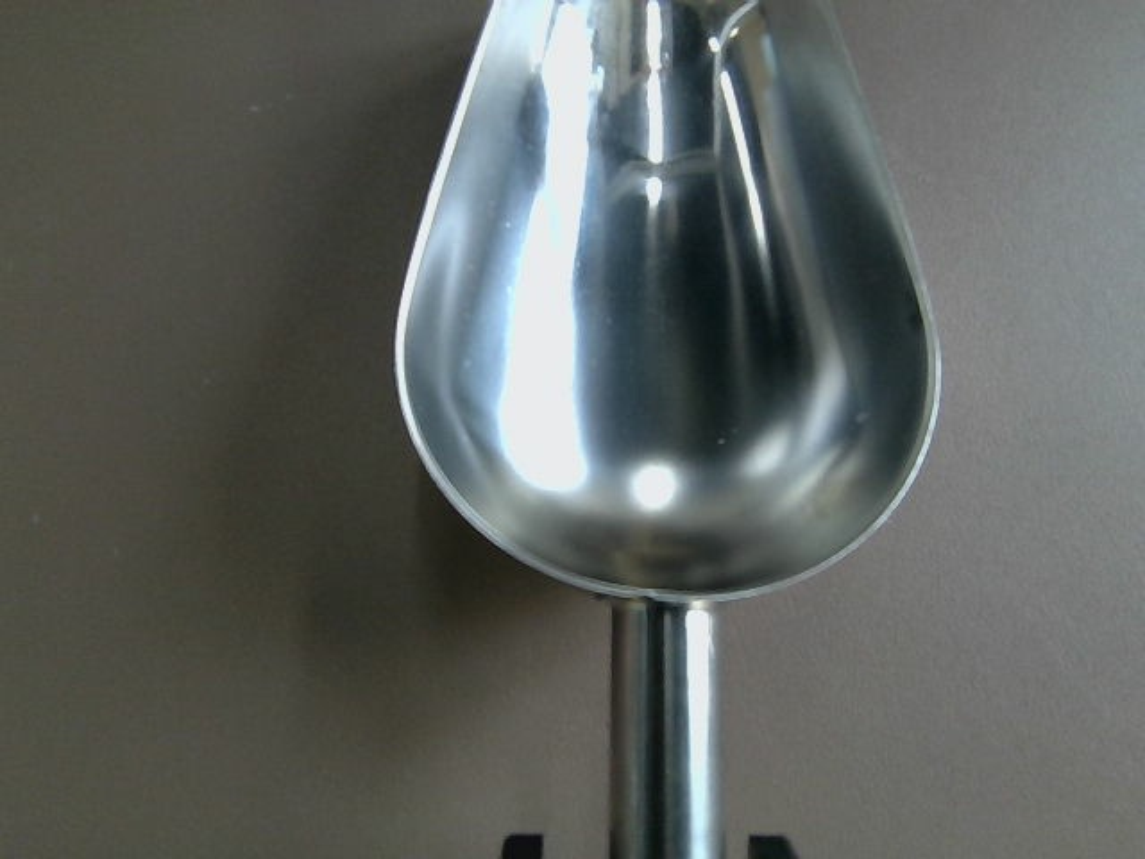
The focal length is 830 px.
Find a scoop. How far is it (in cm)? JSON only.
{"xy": [670, 349], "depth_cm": 15.9}
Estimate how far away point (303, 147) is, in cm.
19.6
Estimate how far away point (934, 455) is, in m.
0.187
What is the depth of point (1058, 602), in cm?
18.3
